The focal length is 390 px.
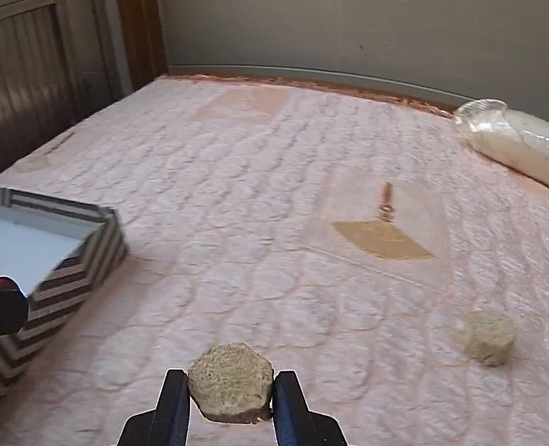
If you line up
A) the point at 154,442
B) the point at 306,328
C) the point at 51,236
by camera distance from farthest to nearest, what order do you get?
the point at 51,236 > the point at 306,328 > the point at 154,442

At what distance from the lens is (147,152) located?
384mm

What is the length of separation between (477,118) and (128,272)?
376 mm

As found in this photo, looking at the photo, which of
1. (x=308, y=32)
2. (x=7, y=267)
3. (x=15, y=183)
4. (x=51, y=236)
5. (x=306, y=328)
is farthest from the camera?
(x=308, y=32)

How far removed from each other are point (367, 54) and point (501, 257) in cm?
50.6

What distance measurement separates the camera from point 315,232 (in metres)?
0.276

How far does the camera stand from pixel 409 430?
15.6cm

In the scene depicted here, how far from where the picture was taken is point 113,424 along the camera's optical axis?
0.504 ft

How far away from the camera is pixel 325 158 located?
371 mm

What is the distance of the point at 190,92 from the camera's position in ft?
1.848

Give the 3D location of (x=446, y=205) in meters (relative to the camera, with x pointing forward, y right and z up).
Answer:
(0.313, 0.147, 0.019)

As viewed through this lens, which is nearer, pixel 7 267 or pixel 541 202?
pixel 7 267

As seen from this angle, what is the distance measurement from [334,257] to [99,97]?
0.645 metres

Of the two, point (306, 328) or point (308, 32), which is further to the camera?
point (308, 32)

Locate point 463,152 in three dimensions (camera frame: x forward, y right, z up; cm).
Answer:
(40.5, 21.6, 8.7)

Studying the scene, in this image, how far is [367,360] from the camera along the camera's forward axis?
18.8cm

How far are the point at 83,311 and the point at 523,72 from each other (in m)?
0.725

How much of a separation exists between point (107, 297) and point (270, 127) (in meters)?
0.277

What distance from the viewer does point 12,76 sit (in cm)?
49.4

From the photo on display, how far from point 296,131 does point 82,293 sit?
0.957 feet

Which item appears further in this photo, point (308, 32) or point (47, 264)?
point (308, 32)

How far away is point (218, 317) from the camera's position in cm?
21.1

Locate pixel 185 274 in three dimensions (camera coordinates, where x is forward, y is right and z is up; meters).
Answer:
(0.239, -0.056, -0.032)
